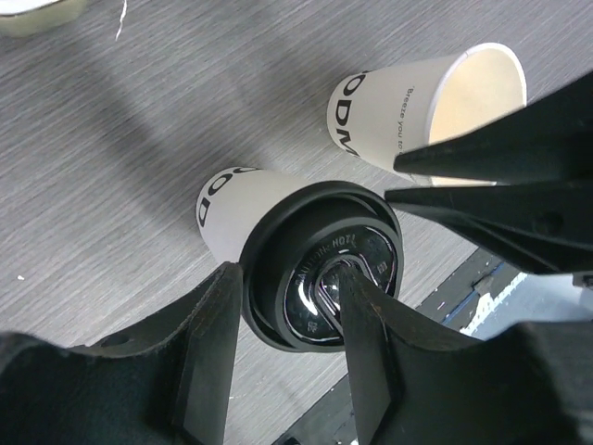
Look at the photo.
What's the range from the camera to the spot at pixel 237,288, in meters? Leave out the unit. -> 0.136
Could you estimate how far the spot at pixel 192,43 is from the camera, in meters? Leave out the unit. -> 0.217
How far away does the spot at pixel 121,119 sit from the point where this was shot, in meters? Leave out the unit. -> 0.211
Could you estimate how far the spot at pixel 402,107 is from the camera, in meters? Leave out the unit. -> 0.201
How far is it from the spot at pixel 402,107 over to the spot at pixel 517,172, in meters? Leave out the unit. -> 0.074
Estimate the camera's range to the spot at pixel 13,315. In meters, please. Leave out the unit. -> 0.216
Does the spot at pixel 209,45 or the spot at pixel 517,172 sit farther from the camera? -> spot at pixel 209,45
